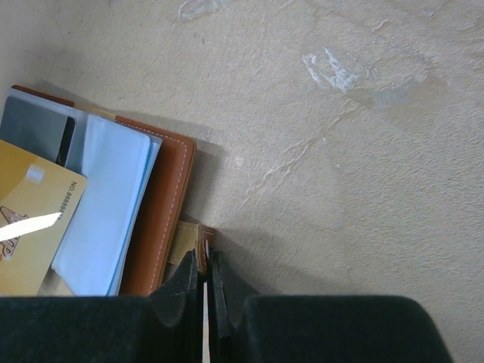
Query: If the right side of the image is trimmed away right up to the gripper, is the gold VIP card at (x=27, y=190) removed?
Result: No
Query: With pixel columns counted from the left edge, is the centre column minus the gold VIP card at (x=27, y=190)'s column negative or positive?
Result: Positive
